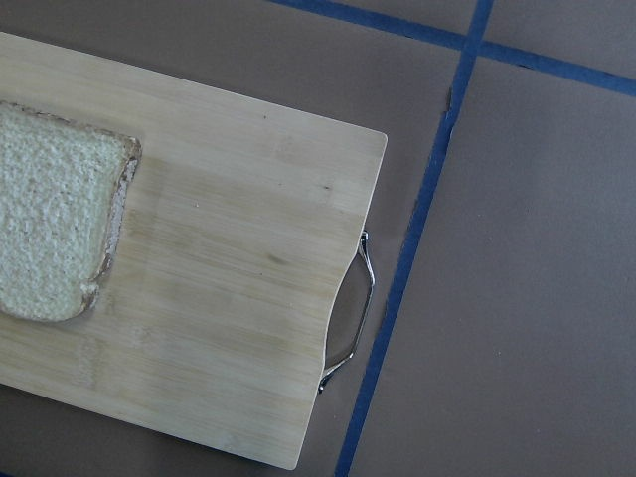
How far is the surface at 21,20 from where the picture was taken?
32.1 centimeters.
depth of the surface at 504,358
32.1 centimeters.
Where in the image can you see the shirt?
No shirt in this image.
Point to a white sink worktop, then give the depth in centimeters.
No white sink worktop in this image.
Point to a metal handle, then give the depth in centimeters.
365,311, 32.2 centimeters
